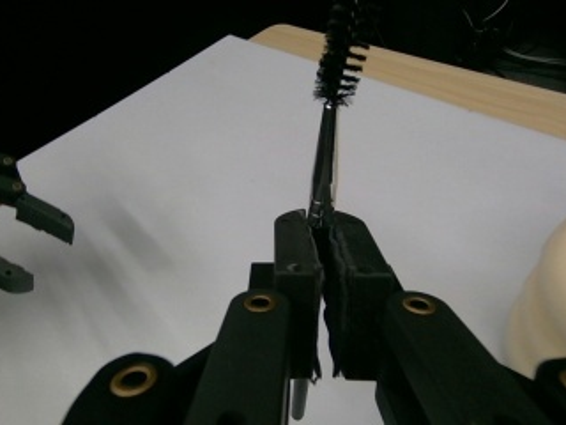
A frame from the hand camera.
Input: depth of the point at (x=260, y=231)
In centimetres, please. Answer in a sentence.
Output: The point at (x=260, y=231) lies at roughly 33.5 cm from the camera.
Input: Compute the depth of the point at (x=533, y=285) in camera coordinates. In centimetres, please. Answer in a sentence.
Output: The camera sees the point at (x=533, y=285) at a depth of 19.4 cm.
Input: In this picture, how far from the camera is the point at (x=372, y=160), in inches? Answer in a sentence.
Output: Measured from the camera, the point at (x=372, y=160) is 14.3 in away.
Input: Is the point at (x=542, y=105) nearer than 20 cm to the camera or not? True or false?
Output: False.
